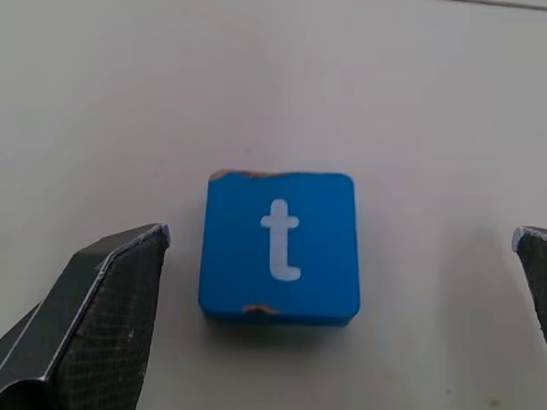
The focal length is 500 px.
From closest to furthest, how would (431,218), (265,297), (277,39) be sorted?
(265,297)
(431,218)
(277,39)

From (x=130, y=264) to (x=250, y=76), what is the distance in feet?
0.212

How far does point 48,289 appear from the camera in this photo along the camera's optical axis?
9.5 centimetres

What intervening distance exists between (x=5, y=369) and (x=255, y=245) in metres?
0.049

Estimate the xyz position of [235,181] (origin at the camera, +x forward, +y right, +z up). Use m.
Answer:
(0.101, -0.008, 0.005)

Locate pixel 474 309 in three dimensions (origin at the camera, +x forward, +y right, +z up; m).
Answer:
(0.103, 0.041, -0.021)

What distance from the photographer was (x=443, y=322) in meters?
0.101

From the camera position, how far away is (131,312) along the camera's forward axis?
0.082 m

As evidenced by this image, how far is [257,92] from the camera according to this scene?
12.5 cm

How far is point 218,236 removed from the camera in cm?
9.5

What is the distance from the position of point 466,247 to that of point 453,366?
2.6 cm

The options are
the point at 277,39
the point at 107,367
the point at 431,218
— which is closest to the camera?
the point at 107,367

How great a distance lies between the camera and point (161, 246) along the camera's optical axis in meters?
0.100

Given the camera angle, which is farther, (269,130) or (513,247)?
(269,130)

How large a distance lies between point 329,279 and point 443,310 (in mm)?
26

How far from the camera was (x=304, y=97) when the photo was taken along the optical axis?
0.126 m

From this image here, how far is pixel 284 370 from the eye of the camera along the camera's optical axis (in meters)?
0.095

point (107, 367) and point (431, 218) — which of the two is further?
point (431, 218)

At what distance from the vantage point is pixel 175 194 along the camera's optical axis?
11.0 cm

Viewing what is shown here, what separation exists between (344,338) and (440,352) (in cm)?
1.9

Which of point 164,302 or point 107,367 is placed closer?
point 107,367

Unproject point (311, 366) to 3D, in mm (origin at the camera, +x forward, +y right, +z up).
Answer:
(96, 7, -31)
